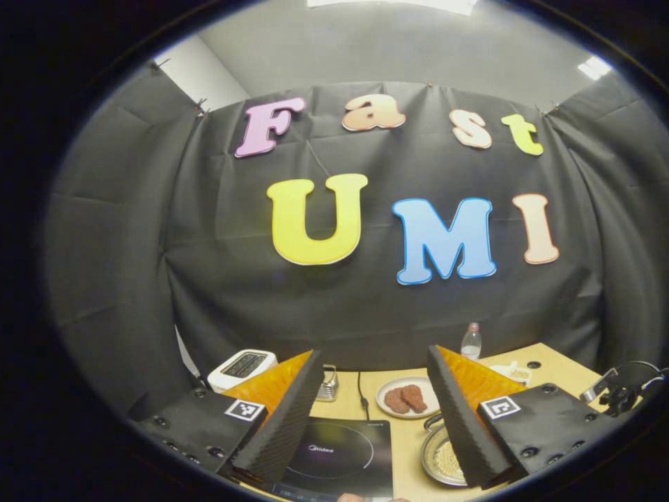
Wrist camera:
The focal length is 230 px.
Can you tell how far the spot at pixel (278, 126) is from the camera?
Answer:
About 765 millimeters.
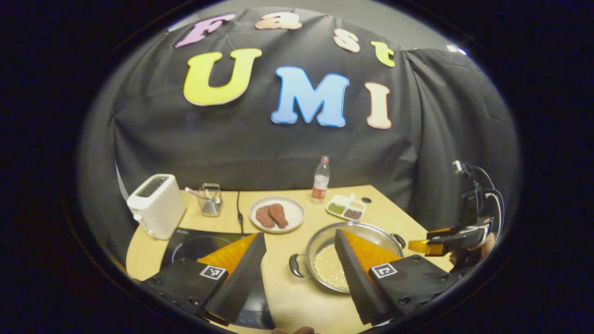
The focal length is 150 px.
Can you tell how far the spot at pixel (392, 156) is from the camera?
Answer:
About 794 millimeters.
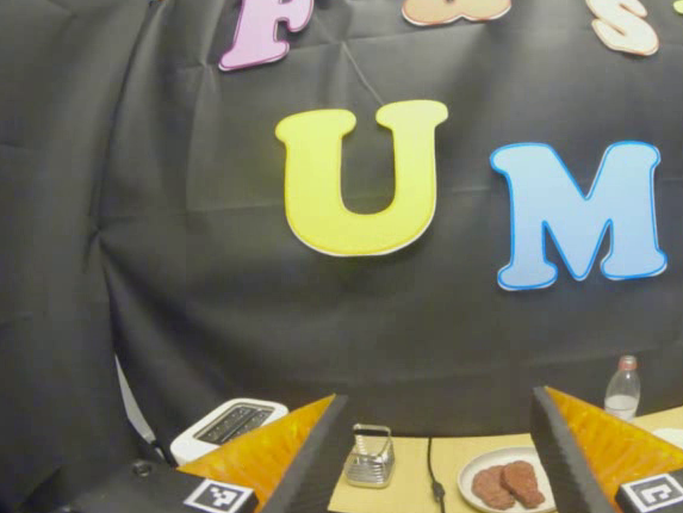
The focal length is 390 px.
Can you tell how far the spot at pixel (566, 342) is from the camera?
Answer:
About 608 millimeters.
